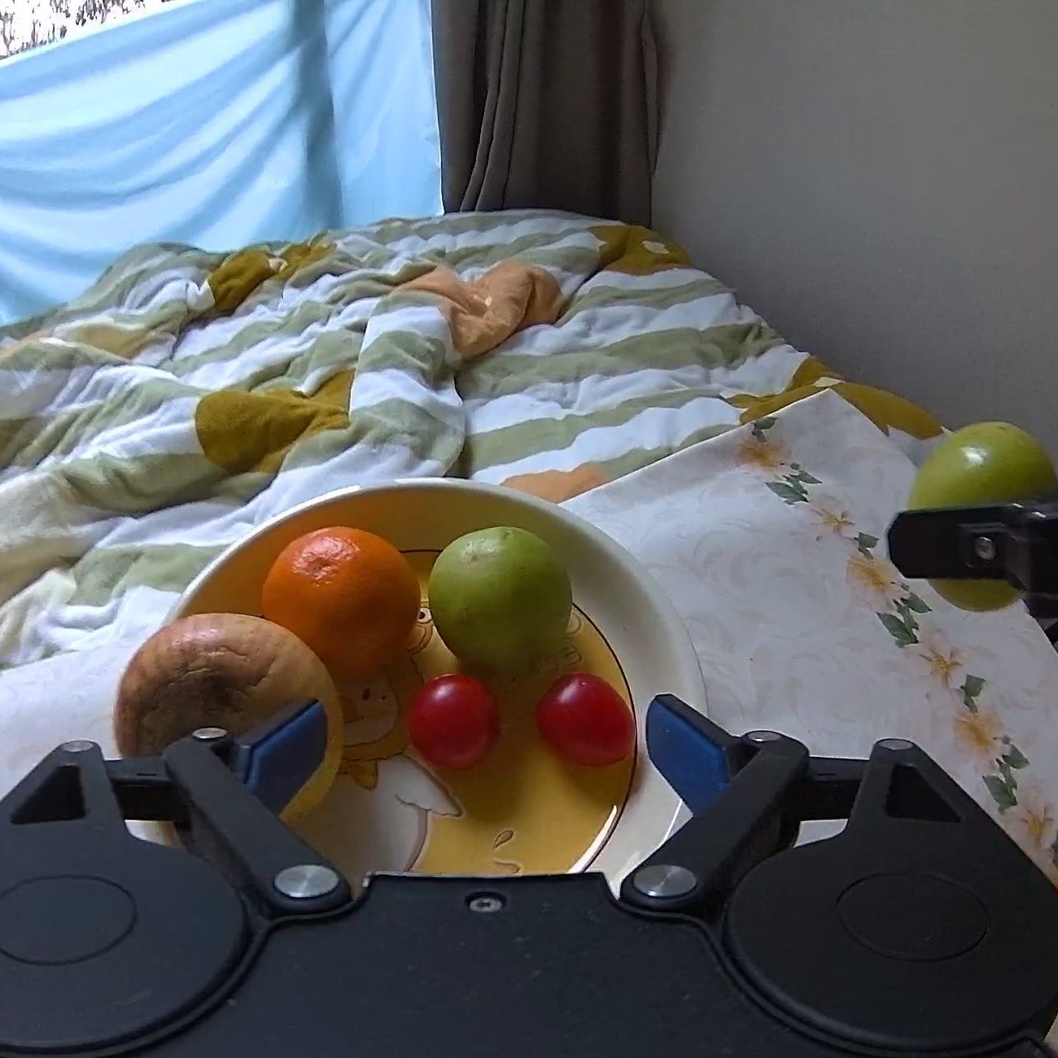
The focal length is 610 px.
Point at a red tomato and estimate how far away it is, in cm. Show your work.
Pixel: (455, 710)
Edge pixels: (454, 675), (454, 769)
Size in the image = 769 - 675 = 94 px
Actual size ~ 3.1 cm
Depth = focal length * actual size / size in the image = 610 * 3.1 / 94 = 20.1 cm
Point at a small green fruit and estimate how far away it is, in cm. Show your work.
Pixel: (500, 589)
Edge pixels: (485, 671), (512, 527)
Size in the image = sqrt((512 - 485)**2 + (671 - 527)**2) = 147 px
Actual size ~ 5.1 cm
Depth = focal length * actual size / size in the image = 610 * 5.1 / 147 = 21.2 cm
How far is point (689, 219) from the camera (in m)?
1.017
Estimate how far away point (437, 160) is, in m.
1.159
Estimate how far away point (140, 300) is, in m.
0.791
